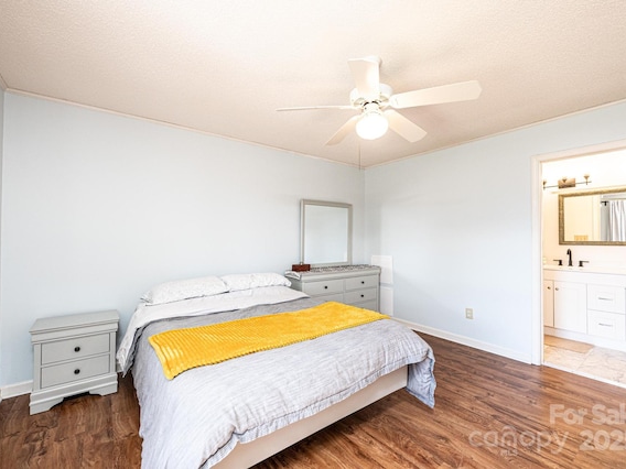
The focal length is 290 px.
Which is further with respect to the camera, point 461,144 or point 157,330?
point 461,144

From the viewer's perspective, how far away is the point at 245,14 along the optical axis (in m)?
1.49

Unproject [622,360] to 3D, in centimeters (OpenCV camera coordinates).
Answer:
(316, 129, 299)

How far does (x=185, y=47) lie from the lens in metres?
1.74

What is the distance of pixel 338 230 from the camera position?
427 cm

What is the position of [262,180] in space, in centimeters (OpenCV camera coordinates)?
(-62, -67, 357)

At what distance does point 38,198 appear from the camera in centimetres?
231

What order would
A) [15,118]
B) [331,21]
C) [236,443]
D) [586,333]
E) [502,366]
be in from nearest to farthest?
[236,443]
[331,21]
[15,118]
[502,366]
[586,333]

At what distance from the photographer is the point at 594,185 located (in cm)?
381

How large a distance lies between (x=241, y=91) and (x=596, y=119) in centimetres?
307

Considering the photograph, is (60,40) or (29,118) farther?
(29,118)

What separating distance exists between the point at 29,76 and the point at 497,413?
4.15m

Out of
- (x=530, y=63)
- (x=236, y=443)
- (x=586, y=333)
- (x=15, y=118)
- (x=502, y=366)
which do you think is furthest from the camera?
(x=586, y=333)

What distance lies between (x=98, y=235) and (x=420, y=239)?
11.9 feet

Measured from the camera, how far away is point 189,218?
3.01 m

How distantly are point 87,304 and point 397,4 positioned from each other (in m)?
3.12

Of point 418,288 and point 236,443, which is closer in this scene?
point 236,443

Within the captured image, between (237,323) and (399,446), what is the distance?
4.33 ft

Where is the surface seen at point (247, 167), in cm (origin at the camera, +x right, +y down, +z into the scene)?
(-78, -79, 344)

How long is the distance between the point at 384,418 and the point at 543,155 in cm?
285

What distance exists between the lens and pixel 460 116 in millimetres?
2725

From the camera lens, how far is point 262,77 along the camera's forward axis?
2.06 metres

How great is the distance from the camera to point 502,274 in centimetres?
316
